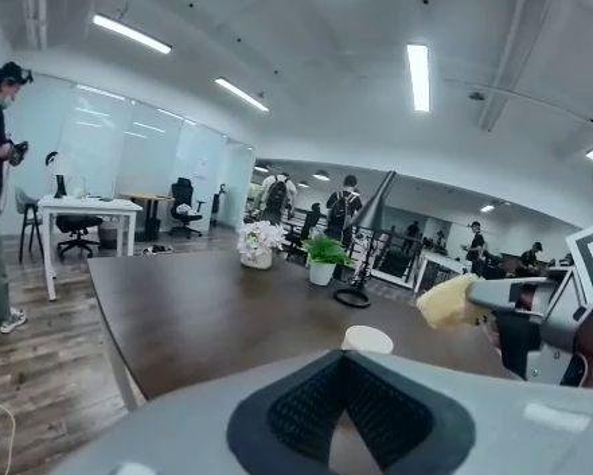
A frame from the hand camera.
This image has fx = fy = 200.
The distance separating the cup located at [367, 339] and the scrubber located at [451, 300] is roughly 5.8 inches.
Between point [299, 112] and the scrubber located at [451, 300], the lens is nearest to the scrubber located at [451, 300].
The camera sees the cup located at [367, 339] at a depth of 11.3 inches.
